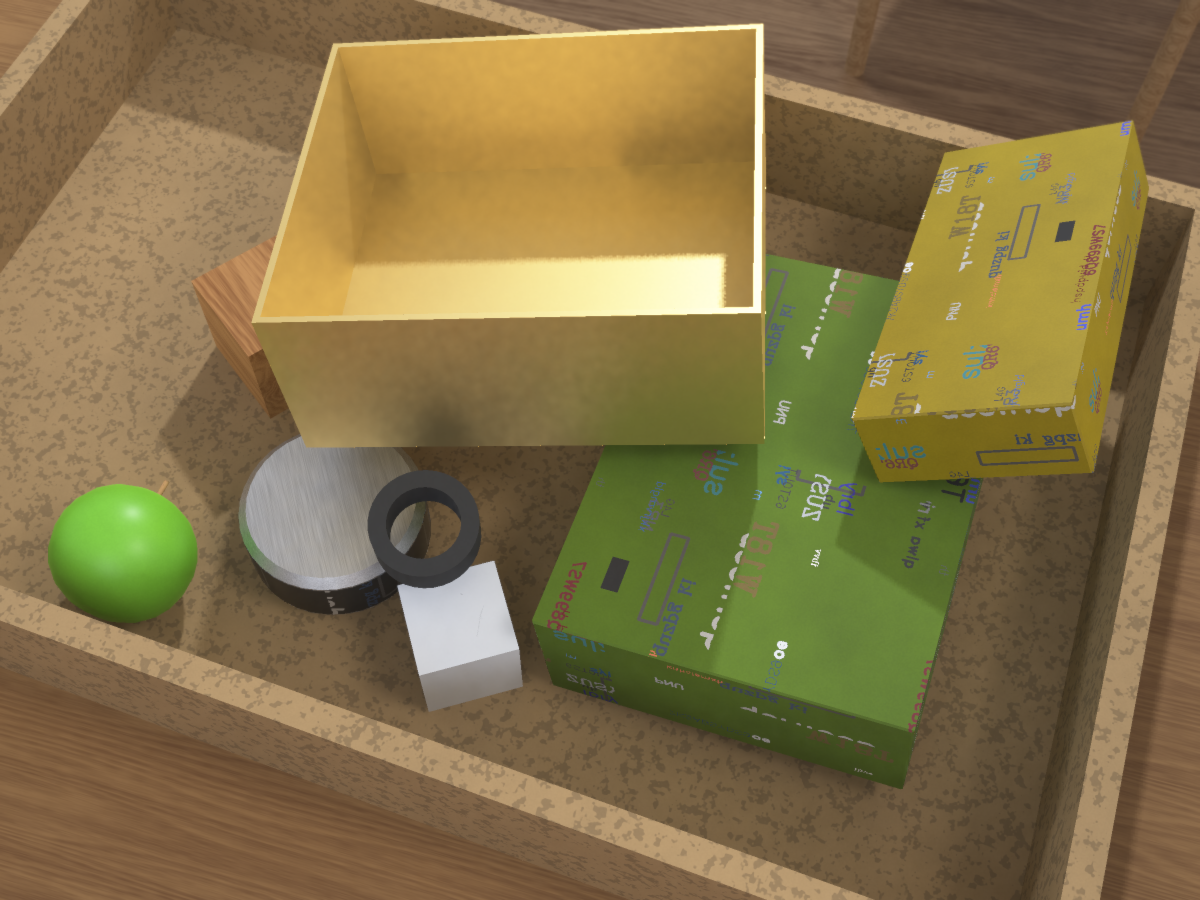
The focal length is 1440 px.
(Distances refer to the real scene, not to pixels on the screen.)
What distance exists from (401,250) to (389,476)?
0.116m

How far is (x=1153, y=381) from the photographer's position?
0.665 meters

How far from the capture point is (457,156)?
2.368 ft

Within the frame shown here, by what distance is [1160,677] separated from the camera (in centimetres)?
65.4

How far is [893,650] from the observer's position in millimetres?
569

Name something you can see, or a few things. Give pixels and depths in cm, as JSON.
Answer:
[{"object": "box", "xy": [1008, 311], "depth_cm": 59.4}]

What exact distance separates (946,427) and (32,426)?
44.2cm

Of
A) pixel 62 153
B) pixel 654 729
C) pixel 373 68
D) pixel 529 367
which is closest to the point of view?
pixel 529 367

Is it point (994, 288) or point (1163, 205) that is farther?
point (1163, 205)

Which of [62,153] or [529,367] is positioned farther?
[62,153]

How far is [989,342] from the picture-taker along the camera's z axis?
58.5 cm

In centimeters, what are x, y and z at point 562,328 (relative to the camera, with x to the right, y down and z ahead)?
(-1.5, -4.7, 55.9)

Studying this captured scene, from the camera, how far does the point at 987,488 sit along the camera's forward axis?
0.700 meters

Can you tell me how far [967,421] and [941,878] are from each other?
19.5 centimetres

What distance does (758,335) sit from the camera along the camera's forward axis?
1.817ft

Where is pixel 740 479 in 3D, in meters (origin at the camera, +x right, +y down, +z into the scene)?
(0.060, 0.013, 0.619)

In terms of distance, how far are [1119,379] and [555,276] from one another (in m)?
0.295

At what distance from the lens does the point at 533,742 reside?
63.3 centimetres
